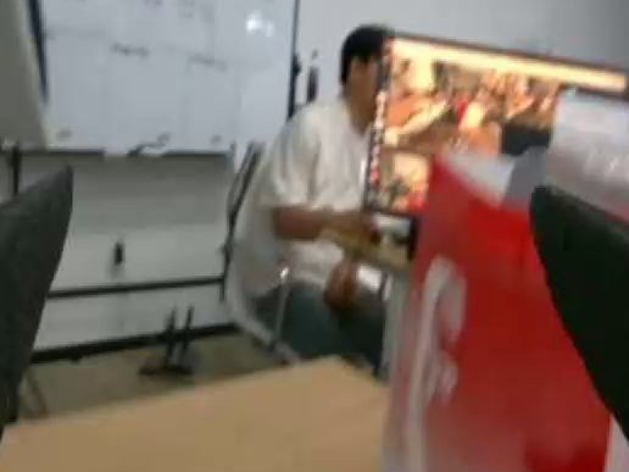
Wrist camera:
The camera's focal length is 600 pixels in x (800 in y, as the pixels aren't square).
Distance of the bag at 499,373 from camera < 0.7 meters?
Answer: yes
how far away is the surface at 126,249 from the camera in this shot
Answer: about 3.09 meters
In this picture, how far from the camera is the surface at 389,214?
Answer: about 1.57 meters
How far does the surface at 341,110 lie from the point of view of this shot?
Answer: about 2.28 meters
Camera-wise, the surface at 239,112 or the surface at 132,78, which is closer?
Answer: the surface at 132,78
